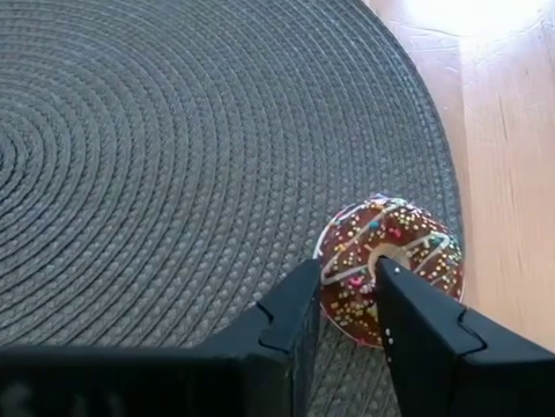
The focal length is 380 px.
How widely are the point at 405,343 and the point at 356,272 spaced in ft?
0.116

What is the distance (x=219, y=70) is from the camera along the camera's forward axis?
0.186m

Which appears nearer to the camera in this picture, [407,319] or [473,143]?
[407,319]

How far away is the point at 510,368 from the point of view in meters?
0.045

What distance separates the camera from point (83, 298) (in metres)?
0.132

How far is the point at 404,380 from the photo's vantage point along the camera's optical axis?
79 mm

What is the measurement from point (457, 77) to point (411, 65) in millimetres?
27

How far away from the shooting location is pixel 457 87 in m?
0.189

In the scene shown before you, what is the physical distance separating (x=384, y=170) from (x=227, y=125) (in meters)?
0.073

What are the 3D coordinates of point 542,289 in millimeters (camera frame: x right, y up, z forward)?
(106, -32, 139)

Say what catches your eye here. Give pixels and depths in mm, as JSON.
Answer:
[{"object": "round grey woven mat", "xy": [143, 162], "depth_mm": 159}, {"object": "bare wooden desk", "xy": [547, 198], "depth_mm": 160}]

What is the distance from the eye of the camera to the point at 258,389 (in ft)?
0.119

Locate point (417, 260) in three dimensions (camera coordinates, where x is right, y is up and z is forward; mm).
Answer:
(43, -16, 112)

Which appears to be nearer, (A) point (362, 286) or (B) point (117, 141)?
(A) point (362, 286)

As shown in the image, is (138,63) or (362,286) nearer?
(362,286)

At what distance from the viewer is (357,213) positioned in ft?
0.395

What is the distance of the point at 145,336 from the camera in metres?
0.126

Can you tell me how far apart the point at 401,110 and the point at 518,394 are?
156 millimetres
